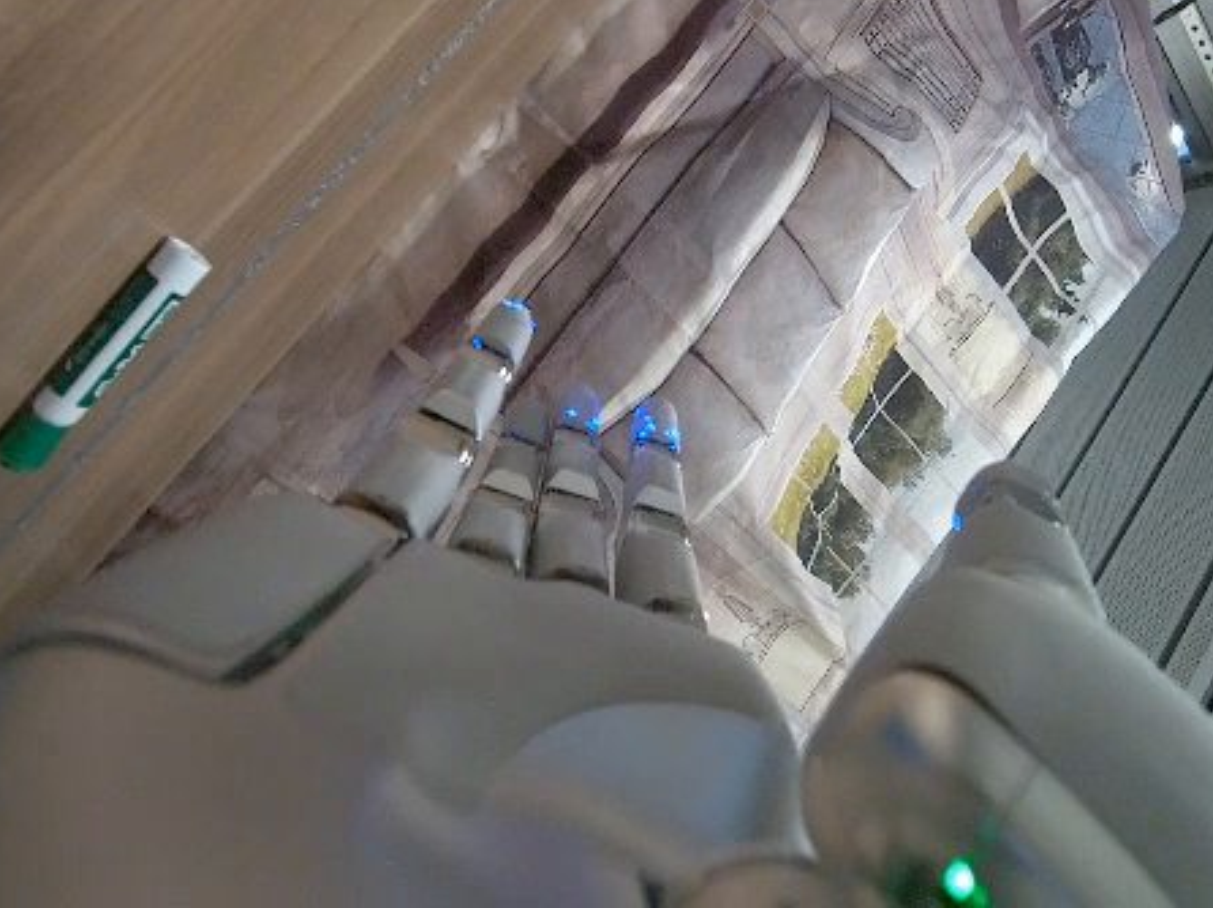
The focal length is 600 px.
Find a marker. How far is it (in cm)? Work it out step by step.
Location: (101, 352)
Opposite edges: (5, 467), (191, 247)
Apparent span = sqrt((191 - 5)^2 + (467 - 247)^2) = 288 px
Physical span ≈ 12.1 cm
Depth = focal length * physical span / apparent span = 600 * 12.1 / 288 = 25.2 cm
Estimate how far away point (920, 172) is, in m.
0.81
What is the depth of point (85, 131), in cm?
18.5
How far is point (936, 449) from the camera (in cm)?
90.5
